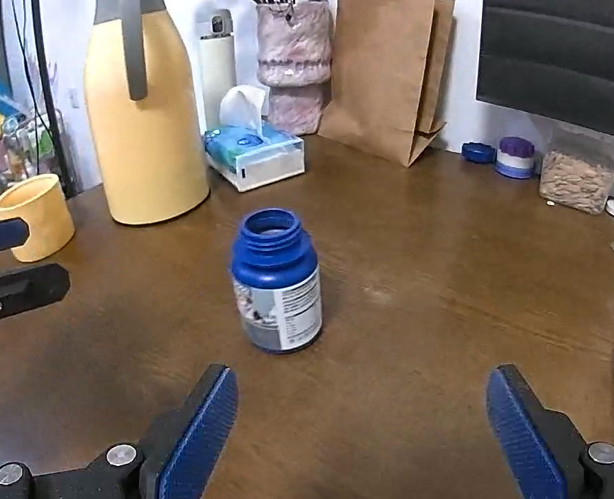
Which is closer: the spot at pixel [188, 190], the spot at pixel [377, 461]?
spot at pixel [377, 461]
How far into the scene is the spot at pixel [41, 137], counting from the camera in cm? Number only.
155.4
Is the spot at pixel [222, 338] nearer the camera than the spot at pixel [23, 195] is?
Yes.
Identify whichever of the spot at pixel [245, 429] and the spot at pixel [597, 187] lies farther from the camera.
spot at pixel [597, 187]
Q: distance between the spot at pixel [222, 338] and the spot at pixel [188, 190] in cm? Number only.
23.3
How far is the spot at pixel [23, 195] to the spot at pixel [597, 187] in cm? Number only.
75.2
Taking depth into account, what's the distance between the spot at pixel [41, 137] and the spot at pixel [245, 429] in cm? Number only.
182.5
